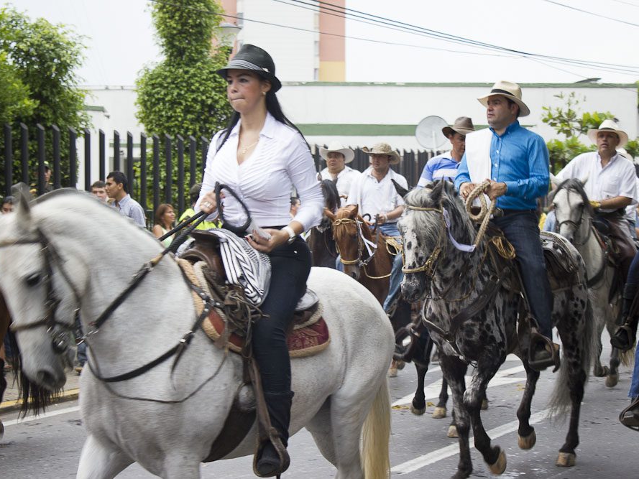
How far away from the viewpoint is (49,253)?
10.7 ft

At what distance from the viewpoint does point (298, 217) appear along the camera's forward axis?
4.23m

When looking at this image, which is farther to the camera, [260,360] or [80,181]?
[80,181]

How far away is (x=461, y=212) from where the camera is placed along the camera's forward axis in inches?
242

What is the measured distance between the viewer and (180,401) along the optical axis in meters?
3.59

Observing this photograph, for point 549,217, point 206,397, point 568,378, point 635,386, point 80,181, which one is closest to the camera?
point 206,397

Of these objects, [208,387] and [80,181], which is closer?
[208,387]

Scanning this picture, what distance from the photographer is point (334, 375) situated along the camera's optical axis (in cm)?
444

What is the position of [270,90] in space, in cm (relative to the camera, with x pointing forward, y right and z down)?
(435, -25, -76)

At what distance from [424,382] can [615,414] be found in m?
1.87

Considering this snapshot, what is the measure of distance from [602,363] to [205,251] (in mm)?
7693

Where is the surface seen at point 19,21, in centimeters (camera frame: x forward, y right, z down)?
(1346, -475, -345)

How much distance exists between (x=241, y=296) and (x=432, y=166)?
6.12 metres

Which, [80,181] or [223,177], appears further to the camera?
[80,181]

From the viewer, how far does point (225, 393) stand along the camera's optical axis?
3797mm

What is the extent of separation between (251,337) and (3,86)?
760 cm

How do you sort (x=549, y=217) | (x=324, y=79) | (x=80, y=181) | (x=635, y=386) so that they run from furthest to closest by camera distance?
(x=324, y=79)
(x=80, y=181)
(x=549, y=217)
(x=635, y=386)

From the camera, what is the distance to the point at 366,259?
35.4 ft

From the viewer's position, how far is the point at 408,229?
595cm

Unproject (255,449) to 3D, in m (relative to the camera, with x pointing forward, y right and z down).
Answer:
(4.07, -0.31, 1.01)

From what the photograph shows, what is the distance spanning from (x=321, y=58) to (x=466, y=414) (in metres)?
57.2

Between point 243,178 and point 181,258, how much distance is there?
490 millimetres

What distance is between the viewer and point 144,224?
11024mm
